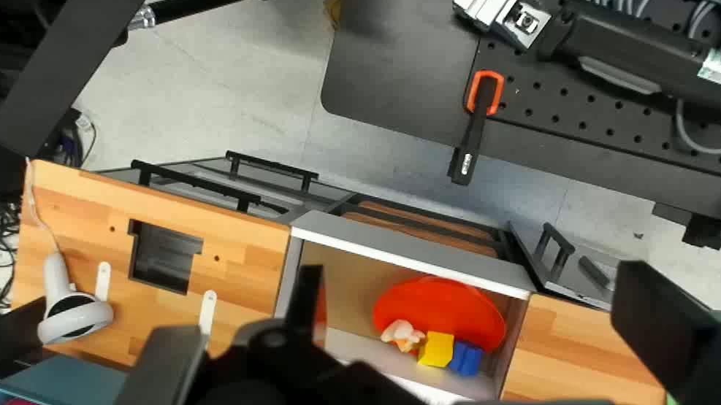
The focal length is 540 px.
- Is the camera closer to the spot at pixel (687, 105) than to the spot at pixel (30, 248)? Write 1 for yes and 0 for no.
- 1
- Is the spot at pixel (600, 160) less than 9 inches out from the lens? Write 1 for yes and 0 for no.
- 0
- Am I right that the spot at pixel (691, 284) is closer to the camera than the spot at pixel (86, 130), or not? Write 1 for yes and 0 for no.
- 1
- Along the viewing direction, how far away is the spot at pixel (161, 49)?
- 56.7 inches
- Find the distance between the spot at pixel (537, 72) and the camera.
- 20.7 inches
